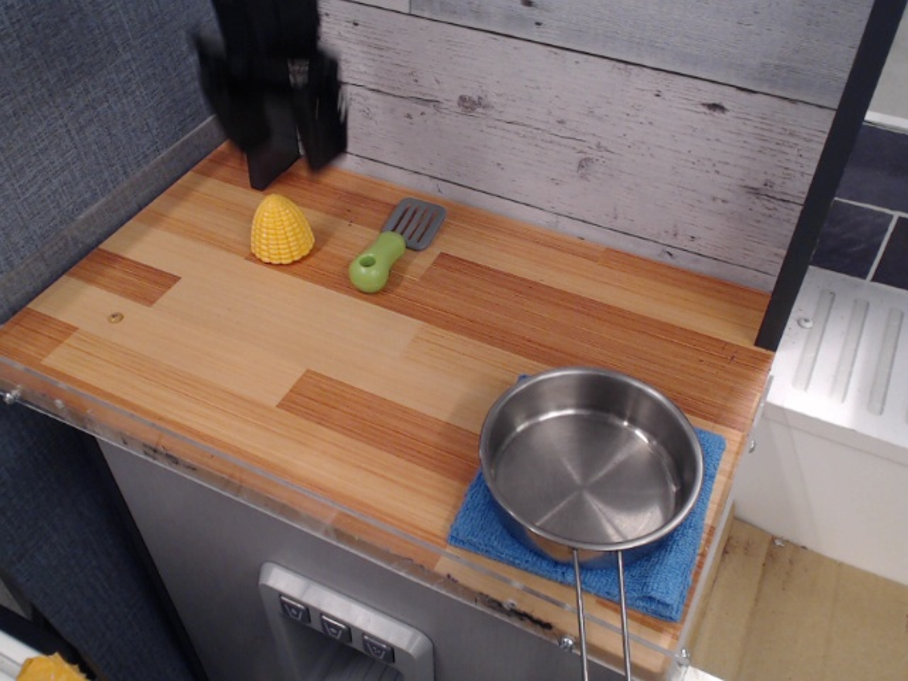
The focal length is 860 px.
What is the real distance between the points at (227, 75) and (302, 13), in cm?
5.6
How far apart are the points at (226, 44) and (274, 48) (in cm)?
2.7
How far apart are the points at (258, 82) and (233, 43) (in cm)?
2.5
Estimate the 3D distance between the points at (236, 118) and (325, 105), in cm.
7.3
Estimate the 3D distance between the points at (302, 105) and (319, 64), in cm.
2.4
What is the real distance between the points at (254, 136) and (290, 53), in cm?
8.1
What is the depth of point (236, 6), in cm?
42.0
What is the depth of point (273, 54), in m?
0.431
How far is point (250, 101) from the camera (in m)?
0.488
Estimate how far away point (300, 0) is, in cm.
44.1
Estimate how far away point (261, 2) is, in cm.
42.1
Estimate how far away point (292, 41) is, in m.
0.439
